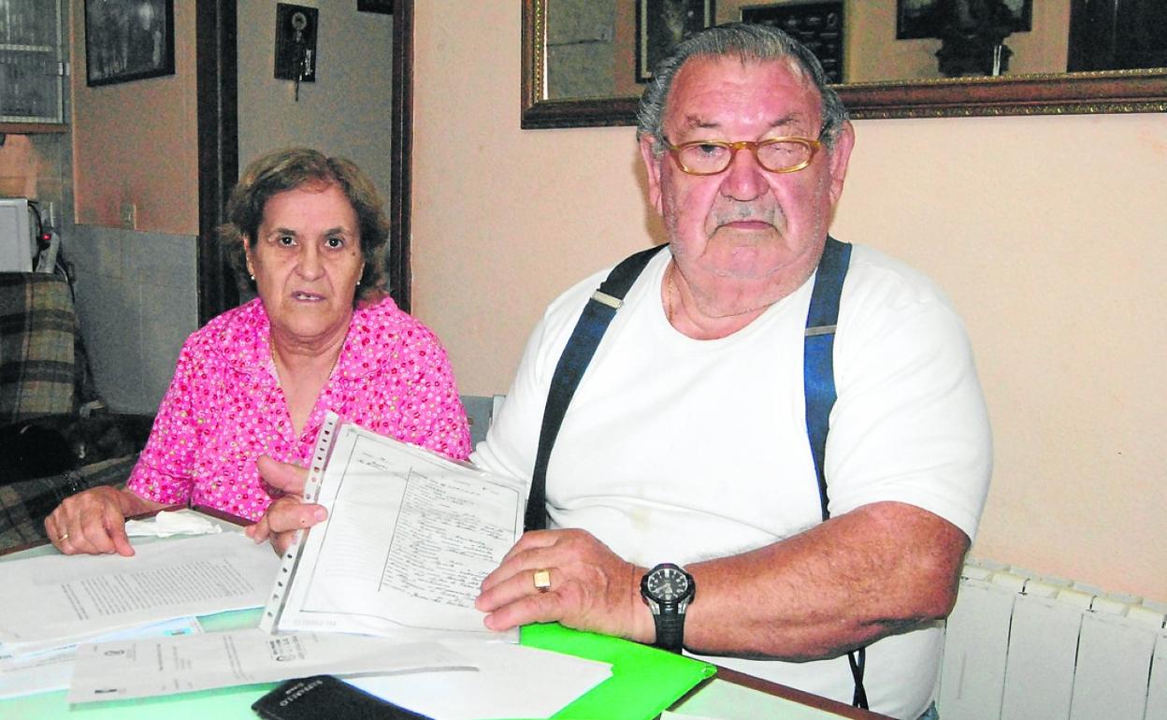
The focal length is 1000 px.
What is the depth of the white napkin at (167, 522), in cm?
145.1
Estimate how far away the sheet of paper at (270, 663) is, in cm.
96.2
